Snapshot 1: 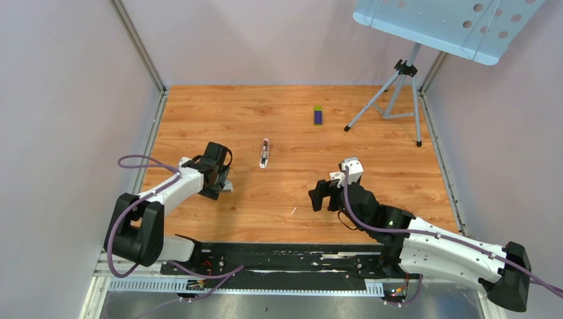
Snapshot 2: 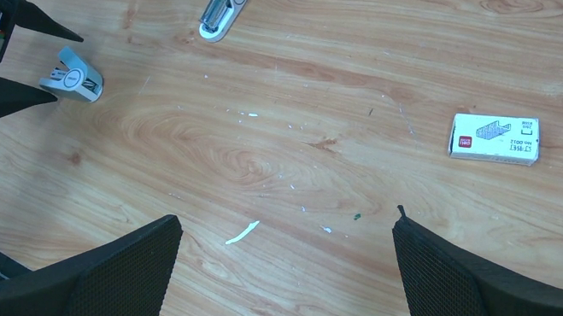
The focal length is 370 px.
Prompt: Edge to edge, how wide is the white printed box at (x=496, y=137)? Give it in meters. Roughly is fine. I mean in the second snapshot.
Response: approx. 0.03m

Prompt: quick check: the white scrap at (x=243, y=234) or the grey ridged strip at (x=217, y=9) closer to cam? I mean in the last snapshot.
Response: the white scrap

